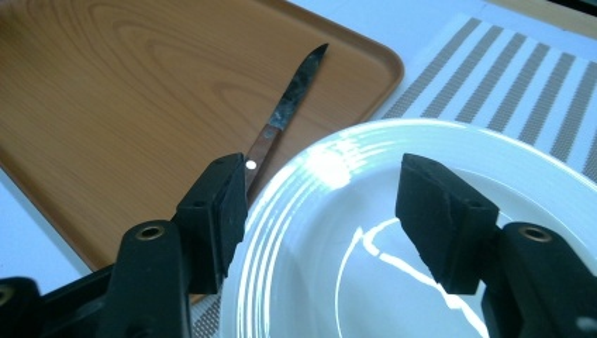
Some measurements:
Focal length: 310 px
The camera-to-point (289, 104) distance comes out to 0.232 m.
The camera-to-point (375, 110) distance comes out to 0.234 m.
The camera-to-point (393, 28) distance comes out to 0.304 m.
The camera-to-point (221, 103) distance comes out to 0.236 m.
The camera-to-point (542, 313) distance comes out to 0.051 m.
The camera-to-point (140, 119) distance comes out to 0.225 m.
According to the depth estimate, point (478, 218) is 0.073 m from the camera.
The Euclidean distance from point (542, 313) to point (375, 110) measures 0.195 m.
